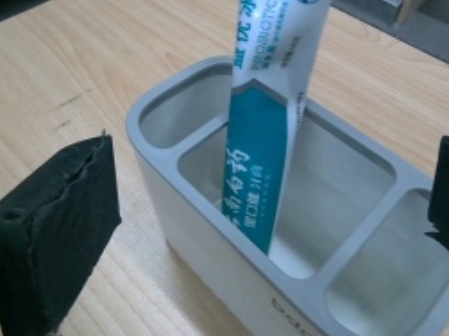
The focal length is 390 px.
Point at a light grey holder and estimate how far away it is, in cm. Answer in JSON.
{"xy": [356, 281], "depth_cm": 22.4}
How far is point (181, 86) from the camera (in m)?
0.196
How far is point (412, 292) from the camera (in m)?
0.179
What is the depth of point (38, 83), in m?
0.344
